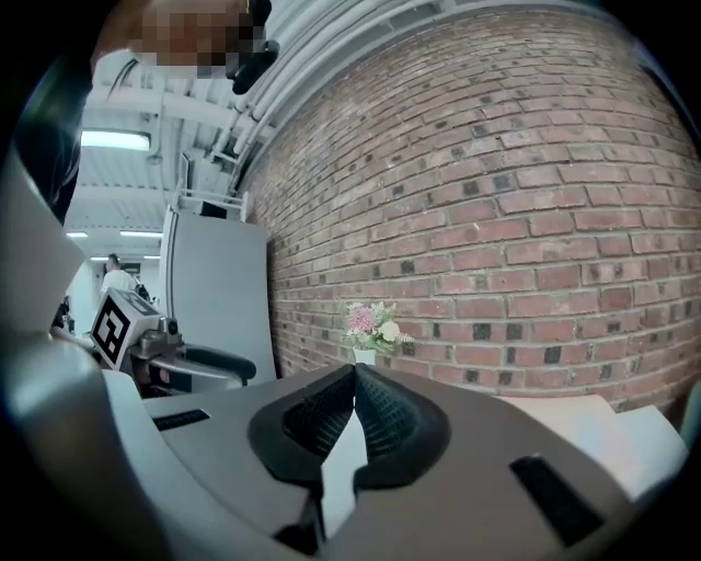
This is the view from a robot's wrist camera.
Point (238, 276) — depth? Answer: Looks like 81.2 centimetres.
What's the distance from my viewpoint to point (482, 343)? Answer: It's about 33.5 centimetres away.
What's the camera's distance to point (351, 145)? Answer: The camera is 59.9 centimetres from point (351, 145).
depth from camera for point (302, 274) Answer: Roughly 80.0 centimetres from the viewpoint.
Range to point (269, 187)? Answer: Estimated at 112.9 centimetres.
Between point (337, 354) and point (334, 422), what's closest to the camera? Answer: Point (334, 422) sits closer.
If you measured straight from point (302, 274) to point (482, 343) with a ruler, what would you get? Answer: I get 75.8 centimetres.
